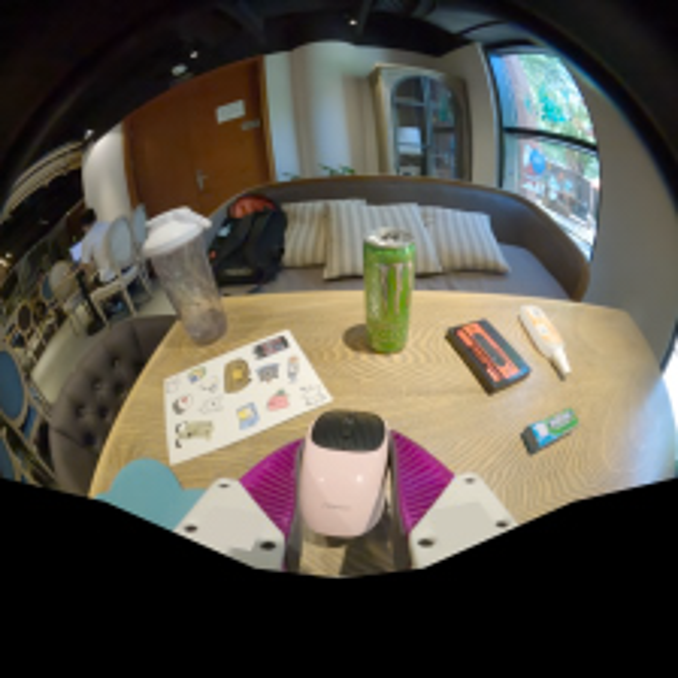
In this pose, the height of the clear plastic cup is 19.7 cm.
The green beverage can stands 14.9 cm high.
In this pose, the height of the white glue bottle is 2.1 cm.
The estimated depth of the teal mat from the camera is 20.4 cm.
